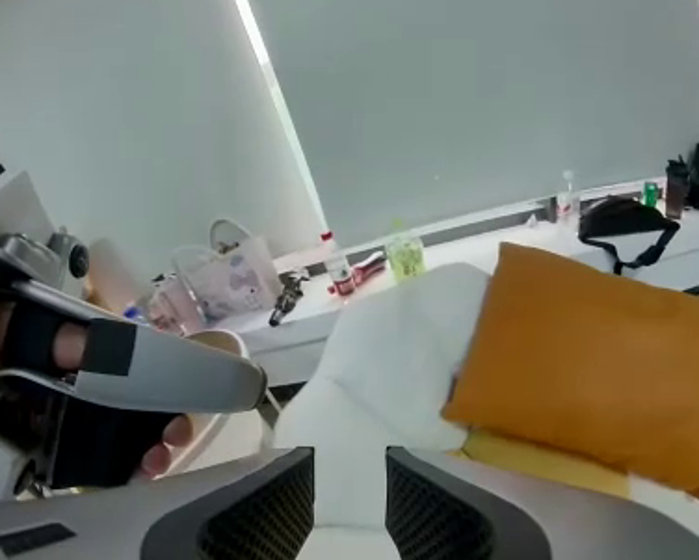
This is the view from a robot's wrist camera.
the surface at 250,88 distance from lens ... 0.773 m
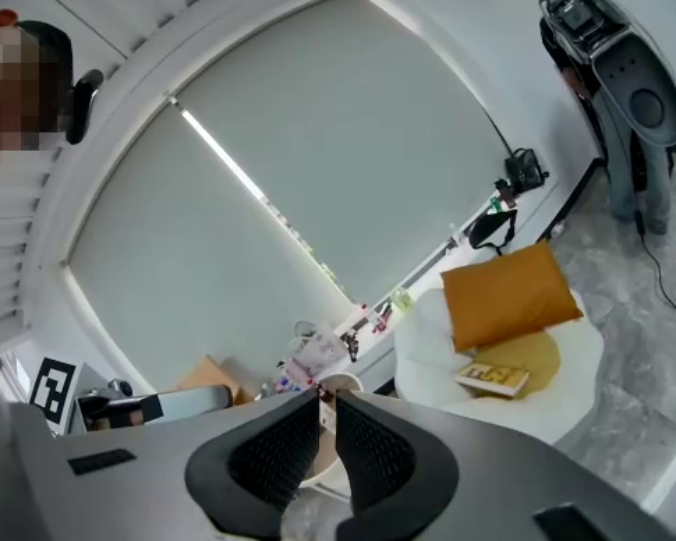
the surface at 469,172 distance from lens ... 1.270 m
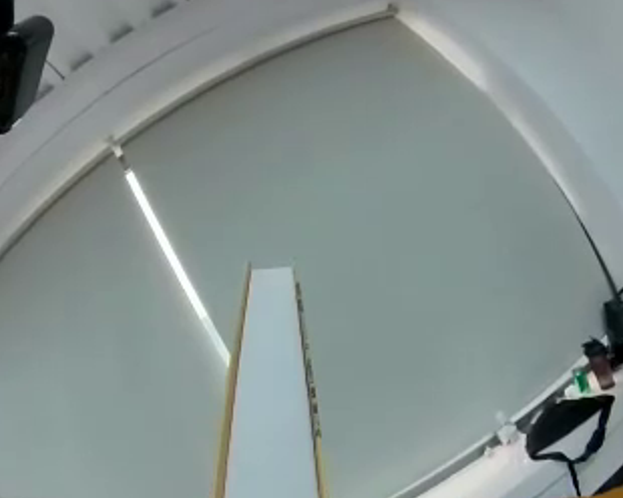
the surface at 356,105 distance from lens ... 1.433 m
